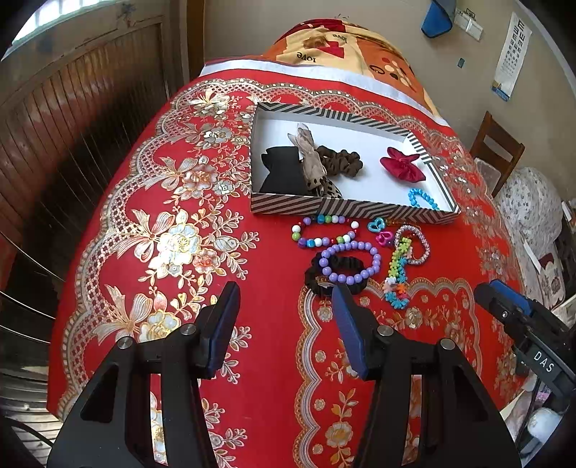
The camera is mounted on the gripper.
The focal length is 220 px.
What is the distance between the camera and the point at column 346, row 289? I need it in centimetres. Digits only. 10.9
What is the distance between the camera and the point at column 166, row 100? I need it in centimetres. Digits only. 54.8
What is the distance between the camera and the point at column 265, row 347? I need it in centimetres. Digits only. 18.8
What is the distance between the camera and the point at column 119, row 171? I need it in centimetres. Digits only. 26.9
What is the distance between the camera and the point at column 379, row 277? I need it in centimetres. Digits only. 24.1
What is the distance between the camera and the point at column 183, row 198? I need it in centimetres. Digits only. 25.9
